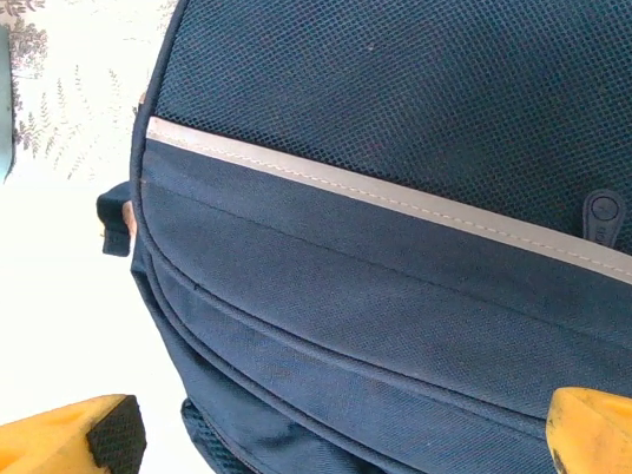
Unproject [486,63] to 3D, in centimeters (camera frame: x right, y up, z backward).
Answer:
(6.0, 6.2, -16.0)

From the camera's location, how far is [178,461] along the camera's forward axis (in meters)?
0.300

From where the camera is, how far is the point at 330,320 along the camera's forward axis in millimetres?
162

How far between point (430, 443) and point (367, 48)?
0.486ft

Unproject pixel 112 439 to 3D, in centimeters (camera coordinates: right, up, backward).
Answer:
(-3.7, -3.7, -8.5)

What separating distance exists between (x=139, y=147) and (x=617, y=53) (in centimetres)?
18.2

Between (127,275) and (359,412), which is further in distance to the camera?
(127,275)

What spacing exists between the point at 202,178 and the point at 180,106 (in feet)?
0.110

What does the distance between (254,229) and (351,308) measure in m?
0.049

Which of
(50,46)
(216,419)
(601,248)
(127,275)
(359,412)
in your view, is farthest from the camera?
(50,46)

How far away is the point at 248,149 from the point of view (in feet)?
0.596

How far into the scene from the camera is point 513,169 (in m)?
0.157

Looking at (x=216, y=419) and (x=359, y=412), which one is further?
(x=216, y=419)

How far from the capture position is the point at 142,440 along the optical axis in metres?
0.096

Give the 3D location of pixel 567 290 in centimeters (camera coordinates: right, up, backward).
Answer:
(8.1, -1.7, -14.4)

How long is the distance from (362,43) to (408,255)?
0.082 metres

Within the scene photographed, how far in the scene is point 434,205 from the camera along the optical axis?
0.159 m

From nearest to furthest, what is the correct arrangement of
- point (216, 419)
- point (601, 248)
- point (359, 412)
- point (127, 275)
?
point (601, 248) < point (359, 412) < point (216, 419) < point (127, 275)

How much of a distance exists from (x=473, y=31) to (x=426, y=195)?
60 millimetres

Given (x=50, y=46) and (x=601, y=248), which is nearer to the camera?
(x=601, y=248)

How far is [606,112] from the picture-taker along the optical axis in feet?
0.492

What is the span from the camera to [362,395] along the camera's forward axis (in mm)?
172

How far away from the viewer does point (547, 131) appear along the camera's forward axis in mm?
156
